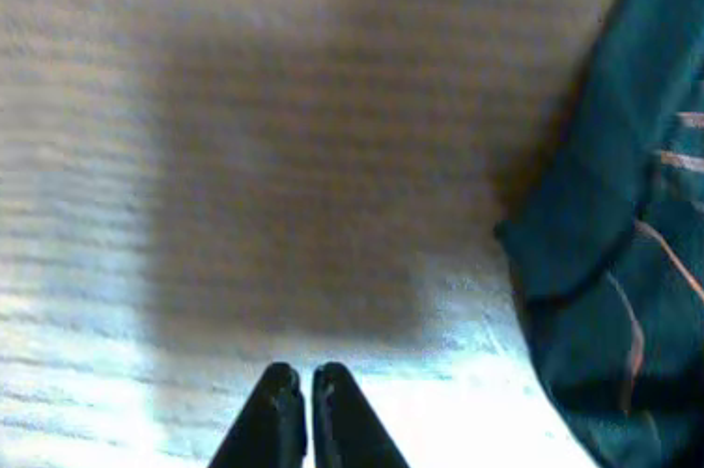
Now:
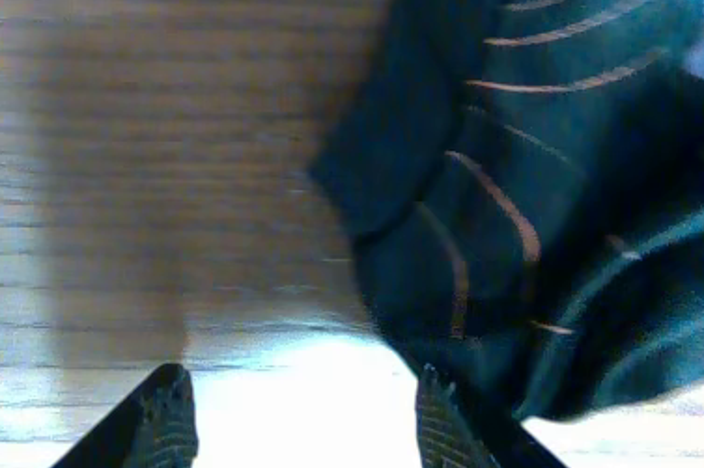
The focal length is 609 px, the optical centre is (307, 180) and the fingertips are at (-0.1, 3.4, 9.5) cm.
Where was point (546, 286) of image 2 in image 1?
out of view
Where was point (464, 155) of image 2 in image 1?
[651, 228]
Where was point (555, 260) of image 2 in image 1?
out of view
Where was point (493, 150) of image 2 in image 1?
[681, 226]
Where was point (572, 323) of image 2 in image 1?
out of view
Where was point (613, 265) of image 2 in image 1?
out of view
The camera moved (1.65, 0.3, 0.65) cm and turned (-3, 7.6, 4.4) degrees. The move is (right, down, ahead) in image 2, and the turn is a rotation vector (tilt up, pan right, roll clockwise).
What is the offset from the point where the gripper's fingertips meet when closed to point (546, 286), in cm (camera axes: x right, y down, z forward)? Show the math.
Match in image 1: out of view, so can't triangulate
Depth by eye ≈ 9.8 cm
Right of the camera = (x − centre x) × depth / focal length = (546 − 307) × 9.8 / 609 = 3.8 cm
Down from the camera = (y − centre y) × depth / focal length = (286 − 180) × 9.8 / 609 = 1.7 cm
From the fingertips = (right, down, depth) − fingertips = (3.8, 1.7, 9.8) − (-0.1, 3.4, 9.5) = (3.9, -1.7, 0.3) cm
Between the fingers? maybe
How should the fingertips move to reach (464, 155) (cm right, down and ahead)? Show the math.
Match in image 1: (651, 228)
Lens distortion: small
Without the rotation = (651, 228) rotated by (3, -7.6, -4.4) degrees = (552, 172)
Shift in x = 552 − 464 = 88 px
Pixels from centre = 552 − 307 = 245 px
Depth = (focal length × move right − pixels from centre × move ahead) / shift = (609 × 1.65 − 245 × 0.65) / 88 = (1004.85 − 159.25) / 88 = 845.6 / 88 = 9.6 cm
Right of the camera = (x − centre x) × depth / focal length = (464 − 307) × 9.6 / 609 = 2.5 cm
Down from the camera = (y − centre y) × depth / focal length = (155 − 180) × 9.6 / 609 = -0.4 cm
From the fingertips = (right, down, depth) − fingertips = (2.5, -0.4, 9.6) − (-0.1, 3.4, 9.5) = (2.6, -3.8, 0.1) cm
Between the fingers? no
